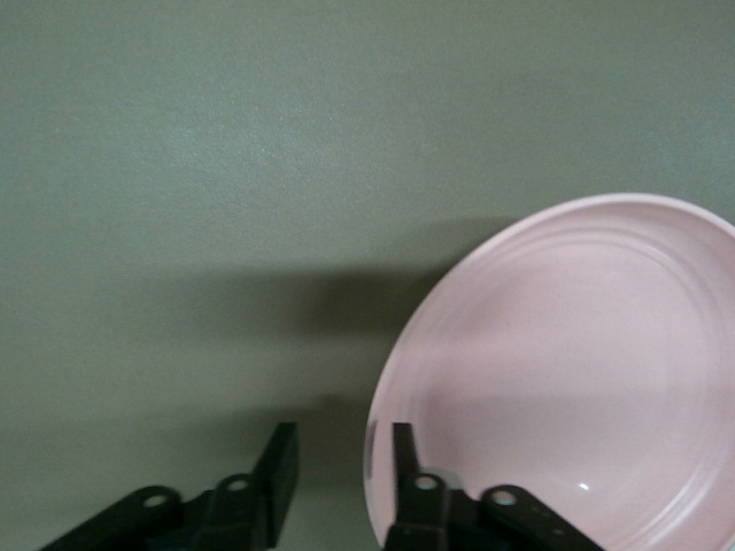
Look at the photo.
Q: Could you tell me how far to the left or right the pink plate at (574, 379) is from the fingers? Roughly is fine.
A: For the pink plate at (574, 379): 11 cm to the right.
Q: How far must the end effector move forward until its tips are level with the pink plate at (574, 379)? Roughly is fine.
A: Still 5 cm.
